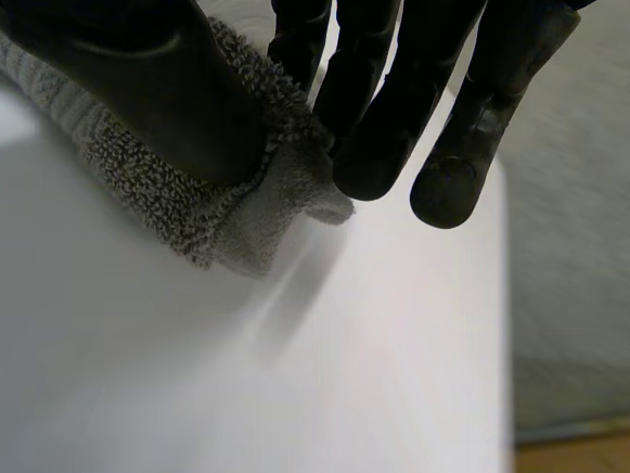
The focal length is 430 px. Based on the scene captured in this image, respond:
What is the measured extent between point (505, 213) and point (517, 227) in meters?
0.03

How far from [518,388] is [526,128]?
1.674 feet

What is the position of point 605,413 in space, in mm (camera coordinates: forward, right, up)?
(783, 527, -322)

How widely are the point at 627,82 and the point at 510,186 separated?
0.18m

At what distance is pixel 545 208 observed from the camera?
631 mm

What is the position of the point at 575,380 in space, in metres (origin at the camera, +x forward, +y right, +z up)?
(0.769, 0.465, -0.257)

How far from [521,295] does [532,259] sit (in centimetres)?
7.4

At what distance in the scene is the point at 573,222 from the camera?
629 mm

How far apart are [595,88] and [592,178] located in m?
0.12

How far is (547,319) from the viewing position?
726mm

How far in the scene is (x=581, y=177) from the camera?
59.1 centimetres

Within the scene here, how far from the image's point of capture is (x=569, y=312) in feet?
2.32

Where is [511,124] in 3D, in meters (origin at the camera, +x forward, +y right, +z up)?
(0.587, 0.271, 0.155)

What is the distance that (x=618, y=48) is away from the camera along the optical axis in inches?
19.83

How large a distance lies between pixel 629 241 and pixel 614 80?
0.770 feet

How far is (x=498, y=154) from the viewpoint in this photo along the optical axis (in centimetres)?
61.5

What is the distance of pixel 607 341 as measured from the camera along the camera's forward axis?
708 mm

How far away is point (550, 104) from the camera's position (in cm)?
55.8
